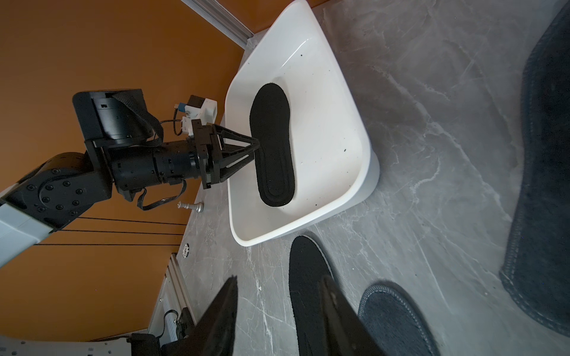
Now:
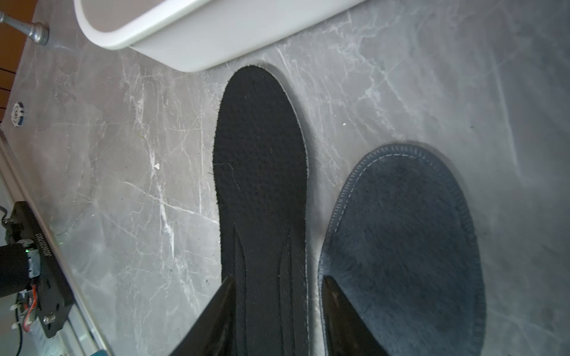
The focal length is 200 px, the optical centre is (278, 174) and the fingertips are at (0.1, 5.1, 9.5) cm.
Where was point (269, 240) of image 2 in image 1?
[324, 343]
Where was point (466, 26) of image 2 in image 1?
[398, 219]
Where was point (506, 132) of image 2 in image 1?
[433, 279]
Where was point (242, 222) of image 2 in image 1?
[308, 330]
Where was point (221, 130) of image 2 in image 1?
[292, 269]
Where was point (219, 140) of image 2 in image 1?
[291, 275]
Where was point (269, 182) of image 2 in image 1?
[319, 303]
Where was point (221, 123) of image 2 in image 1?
[291, 265]
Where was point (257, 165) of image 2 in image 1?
[312, 292]
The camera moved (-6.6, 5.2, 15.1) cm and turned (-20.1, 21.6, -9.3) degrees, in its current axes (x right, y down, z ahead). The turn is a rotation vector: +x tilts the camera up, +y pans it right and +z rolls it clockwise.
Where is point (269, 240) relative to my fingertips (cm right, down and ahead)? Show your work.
Same point in image 1: (324, 343)
Lens distortion: small
Corrected for the turn = (324, 343) rotated by (20.1, -21.6, 9.3) degrees = (228, 246)
Disparity in x = 228 − 269 = -41 px
Pixels from centre = 228 − 278 = -50 px
Depth = (focal length × move right − pixels from centre × move ahead) / disparity = (200 × (-6.6) − (-50) × 15.1) / (-41) = (-1320 − (-755)) / (-41) = -565 / (-41) = 13.8 cm
Right of the camera ≈ -0.6 cm
Down from the camera ≈ 4.3 cm
From the fingertips = (right, down, depth) − fingertips = (-0.6, 4.3, 13.8) − (0.1, 5.1, 9.5) = (-0.7, -0.8, 4.3) cm
Between the fingers? no
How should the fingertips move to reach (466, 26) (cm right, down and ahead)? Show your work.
Same point in image 1: (398, 219)
Lens distortion: small
Corrected for the turn = (398, 219) rotated by (20.1, -21.6, 9.3) degrees = (307, 157)
Disparity in x = 307 − 466 = -159 px
Pixels from centre = 307 − 278 = 29 px
Depth = (focal length × move right − pixels from centre × move ahead) / disparity = (200 × (-6.6) − 29 × 15.1) / (-159) = (-1320 − 437.9) / (-159) = -1757.9 / (-159) = 11.1 cm
Right of the camera ≈ 10.5 cm
Down from the camera ≈ -7.7 cm
From the fingertips = (right, down, depth) − fingertips = (10.5, -7.7, 11.1) − (0.1, 5.1, 9.5) = (10.4, -12.8, 1.6) cm
Between the fingers? no
